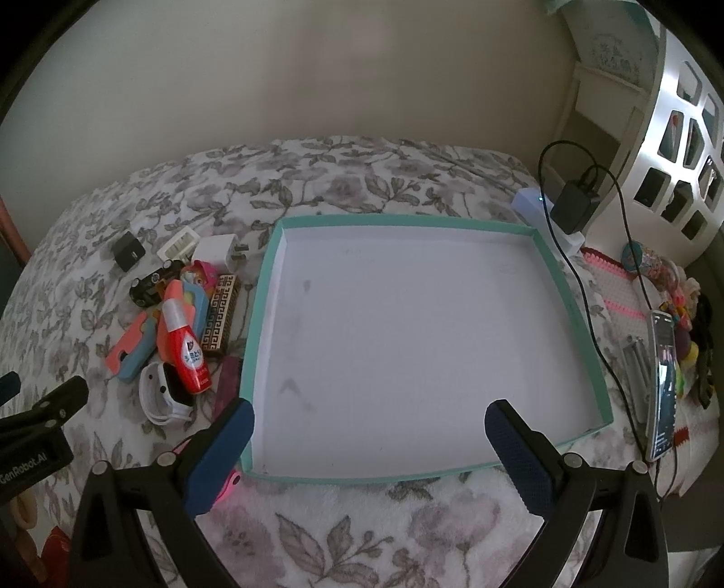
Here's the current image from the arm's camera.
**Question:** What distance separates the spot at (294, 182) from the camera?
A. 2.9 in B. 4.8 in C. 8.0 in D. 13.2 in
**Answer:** D

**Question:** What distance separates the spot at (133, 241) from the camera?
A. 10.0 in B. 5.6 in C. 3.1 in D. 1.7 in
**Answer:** A

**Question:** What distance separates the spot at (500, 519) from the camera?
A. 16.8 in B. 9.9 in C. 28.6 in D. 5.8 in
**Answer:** D

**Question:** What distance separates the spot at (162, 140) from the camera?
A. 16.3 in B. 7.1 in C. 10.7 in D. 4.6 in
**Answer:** A

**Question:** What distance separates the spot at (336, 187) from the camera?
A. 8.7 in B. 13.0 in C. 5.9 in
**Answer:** B

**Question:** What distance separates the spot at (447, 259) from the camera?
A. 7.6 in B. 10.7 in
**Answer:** B

